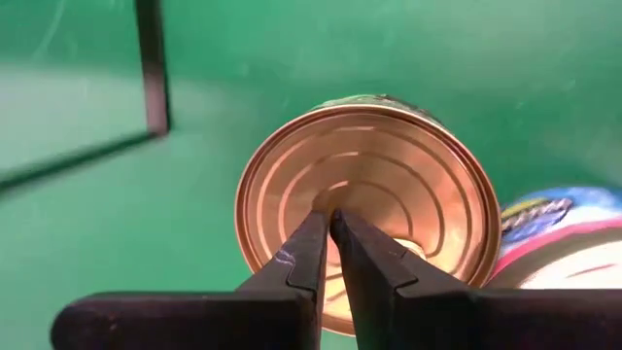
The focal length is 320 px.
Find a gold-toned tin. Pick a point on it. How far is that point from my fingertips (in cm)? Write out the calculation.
Where the fingertips would meet: pixel (340, 229), depth ≈ 10.9 cm
Gold-toned tin: pixel (365, 158), depth ≈ 11.4 cm
Forward = object depth − fingertip depth = 11.4 − 10.9 = 0.5 cm
Right of the fingertips ≈ 1.0 cm
Down from the fingertips ≈ -2.4 cm
Straight-line distance = √(forward² + right² + down²) = √(0.5² + 1.0² + (-2.4)²) = 2.6 cm
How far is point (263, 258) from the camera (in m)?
0.127
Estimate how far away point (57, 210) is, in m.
0.134
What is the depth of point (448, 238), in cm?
11.8
